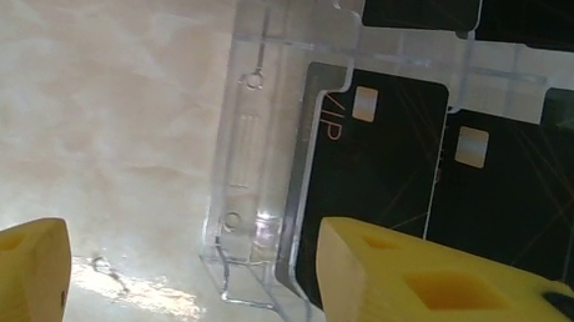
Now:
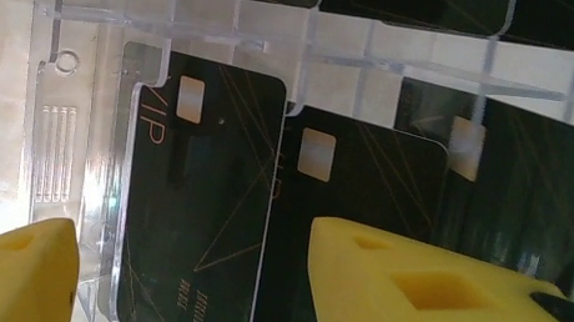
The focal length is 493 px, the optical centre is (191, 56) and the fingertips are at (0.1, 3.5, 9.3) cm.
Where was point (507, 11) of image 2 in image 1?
out of view
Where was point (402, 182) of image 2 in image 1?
[548, 167]
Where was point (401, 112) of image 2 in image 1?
[546, 114]
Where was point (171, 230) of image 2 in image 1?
[344, 209]
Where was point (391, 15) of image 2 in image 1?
[534, 39]
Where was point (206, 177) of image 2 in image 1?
[378, 164]
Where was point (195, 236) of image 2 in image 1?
[367, 211]
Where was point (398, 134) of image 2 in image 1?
[544, 129]
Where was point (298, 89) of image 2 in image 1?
[455, 96]
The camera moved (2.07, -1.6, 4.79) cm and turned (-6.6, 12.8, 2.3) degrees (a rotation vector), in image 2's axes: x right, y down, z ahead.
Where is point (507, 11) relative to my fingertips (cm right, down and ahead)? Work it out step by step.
Same point in image 1: out of view, so can't triangulate
Estimated depth ≈ 9.1 cm
Right of the camera = (x - centre x) * depth / focal length = (507 - 191) * 9.1 / 493 = 5.8 cm
Down from the camera = (y - centre y) * depth / focal length = (11 - 56) * 9.1 / 493 = -0.8 cm
From the fingertips = (right, down, depth) - fingertips = (5.8, -0.8, 9.1) - (0.1, 3.5, 9.3) = (5.7, -4.3, -0.2) cm
Would closing now pinch that exact spot? no
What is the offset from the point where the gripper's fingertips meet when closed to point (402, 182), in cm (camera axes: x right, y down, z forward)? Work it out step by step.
Same point in image 1: (548, 167)
Lens distortion: small
Without the rotation = (548, 167) rotated by (6.6, -12.8, -2.3) degrees = (400, 88)
Shift in y = 88 - 182 = -94 px
Pixels from centre = 88 - 56 = 32 px
Depth = (focal length * move down - pixels from centre * move ahead) / shift = (493 * (-1.6) - 32 * 4.79) / (-94) = (-788.8 - 153.28) / (-94) = -942.08 / (-94) = 10.0 cm
Right of the camera = (x - centre x) * depth / focal length = (402 - 191) * 10.0 / 493 = 4.3 cm
Down from the camera = (y - centre y) * depth / focal length = (182 - 56) * 10.0 / 493 = 2.6 cm
From the fingertips = (right, down, depth) - fingertips = (4.3, 2.6, 10.0) - (0.1, 3.5, 9.3) = (4.2, -0.9, 0.7) cm
Would closing now pinch that exact spot? maybe
